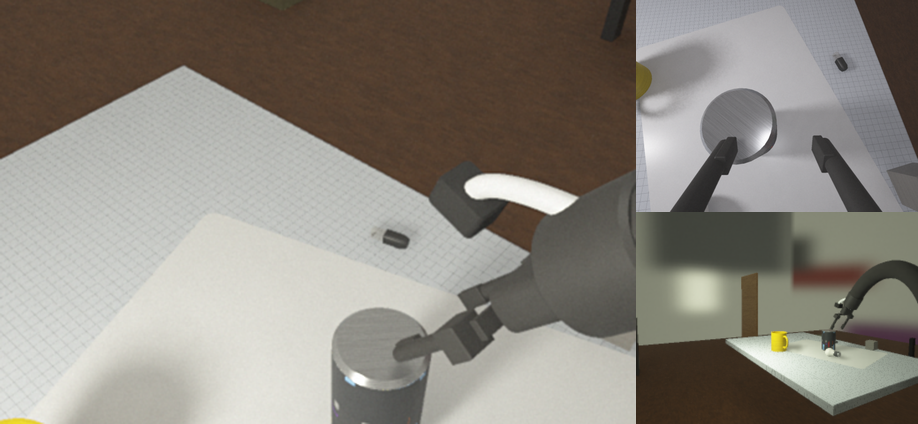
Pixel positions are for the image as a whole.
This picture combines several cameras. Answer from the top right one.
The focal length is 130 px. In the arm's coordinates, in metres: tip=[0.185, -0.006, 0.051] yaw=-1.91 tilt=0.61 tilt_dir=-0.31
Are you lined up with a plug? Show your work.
Plug: pixel (839, 61)
Where the gripper would land if lowered vertically: (776, 145)
Gap right in the picture ≈ 0.127 m
Gap up in the picture ≈ 0.153 m
Picture right, in the arm's axes = (cos(yaw), sin(yaw)) = (cos(-1.91), sin(-1.91)) = (-0.333, -0.943)
Picture up, in the arm's axes = (-sin(yaw), cos(yaw)) = (0.943, -0.333)
Move = gap right × picture right + gap up × picture up = 0.127 × (-0.333, -0.943) + 0.153 × (0.943, -0.333) = (0.102, -0.171) m
Goal = tip + move = (0.185, -0.006) + (0.102, -0.171) = (0.287, -0.177) m
Distance to move = √(0.102² + (-0.171)²) = 0.199 m
Lined up (within 0.02 m)? 0.199 ≥ 0.02, so no
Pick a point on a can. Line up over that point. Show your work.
Can: pixel (741, 123)
Where the gripper would land if lowered vertically: (776, 145)
Gap right in the picture ≈ -0.031 m
Gap up in the picture ≈ 0.020 m
Picture right, in the arm's axes = (cos(yaw), sin(yaw)) = (cos(-1.91), sin(-1.91)) = (-0.333, -0.943)
Picture up, in the arm's axes = (-sin(yaw), cos(yaw)) = (0.943, -0.333)
Move = gap right × picture right + gap up × picture up = -0.031 × (-0.333, -0.943) + 0.020 × (0.943, -0.333) = (0.029, 0.023) m
Goal = tip + move = (0.185, -0.006) + (0.029, 0.023) = (0.214, 0.017) m
Distance to move = √(0.029² + 0.023²) = 0.037 m
Lined up before moving (within 0.02 m)? 0.037 ≥ 0.02, so no
